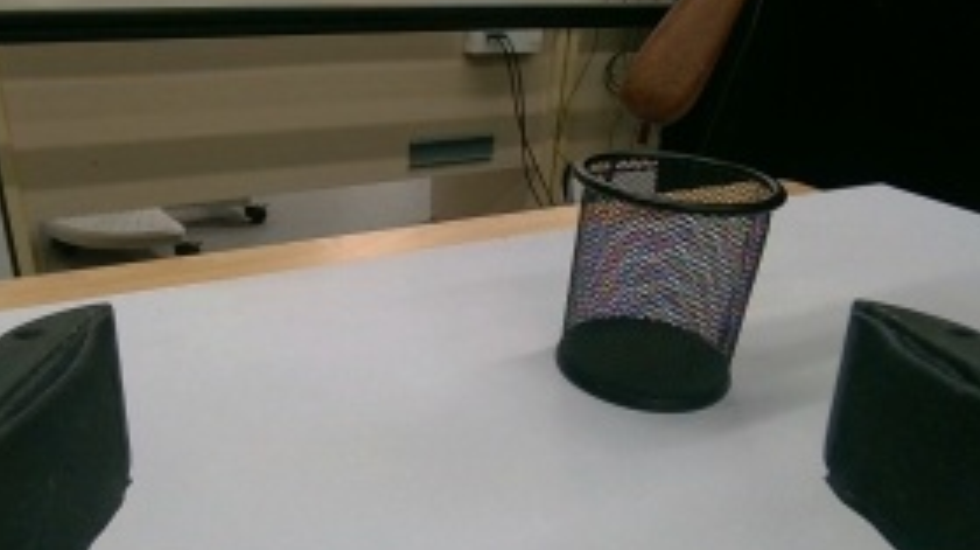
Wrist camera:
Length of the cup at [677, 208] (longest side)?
I'd say 12.2 cm.
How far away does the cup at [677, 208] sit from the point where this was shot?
The depth is 29.8 cm.
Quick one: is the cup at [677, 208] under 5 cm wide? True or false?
false
